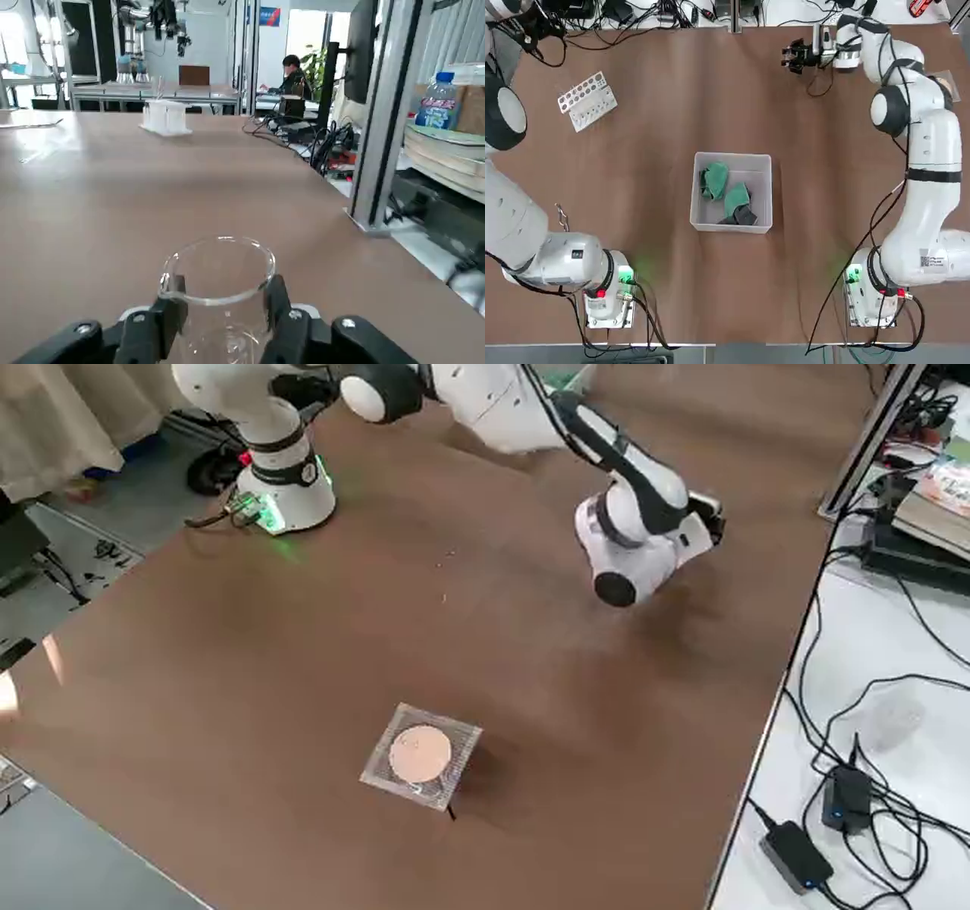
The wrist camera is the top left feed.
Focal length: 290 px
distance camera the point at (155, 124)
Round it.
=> Depth: 1.00 m.
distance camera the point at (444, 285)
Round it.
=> Depth: 0.30 m.
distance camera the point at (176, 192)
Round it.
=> Depth: 0.51 m.
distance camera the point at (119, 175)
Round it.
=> Depth: 0.57 m.
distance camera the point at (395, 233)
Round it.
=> Depth: 0.40 m.
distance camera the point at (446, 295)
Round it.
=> Depth: 0.29 m.
